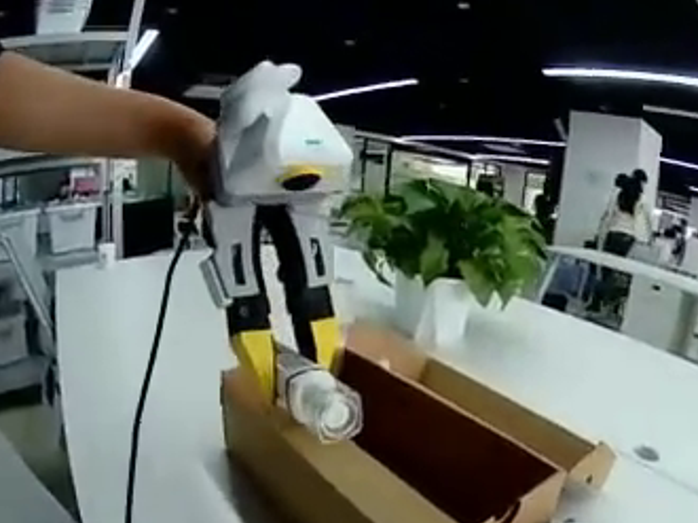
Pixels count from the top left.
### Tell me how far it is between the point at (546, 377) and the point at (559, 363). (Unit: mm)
97 millimetres.

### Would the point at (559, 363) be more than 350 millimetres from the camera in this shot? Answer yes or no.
Yes.

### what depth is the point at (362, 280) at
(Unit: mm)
1314 millimetres.

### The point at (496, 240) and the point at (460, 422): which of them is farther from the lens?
The point at (496, 240).

